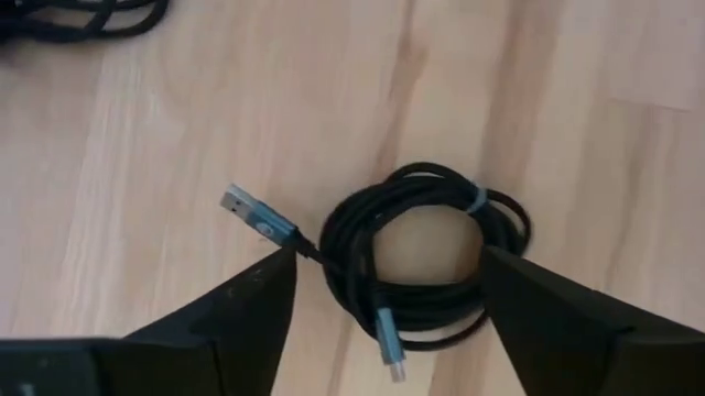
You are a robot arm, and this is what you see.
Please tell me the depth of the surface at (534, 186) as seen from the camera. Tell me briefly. From where the picture was taken, the surface at (534, 186) is about 16.6 centimetres away.
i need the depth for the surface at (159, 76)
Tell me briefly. Along the camera's viewing axis, the surface at (159, 76) is 17.0 centimetres out.
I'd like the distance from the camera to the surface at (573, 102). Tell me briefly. The depth of the surface at (573, 102) is 16.5 centimetres.
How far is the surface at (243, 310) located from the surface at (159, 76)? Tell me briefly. Between the surface at (243, 310) and the surface at (159, 76), the distance is 14.9 centimetres.
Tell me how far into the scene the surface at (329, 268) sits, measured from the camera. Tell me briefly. Relative to the camera, the surface at (329, 268) sits at a depth of 15.7 centimetres.
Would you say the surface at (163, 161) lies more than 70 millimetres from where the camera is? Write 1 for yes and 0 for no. 1
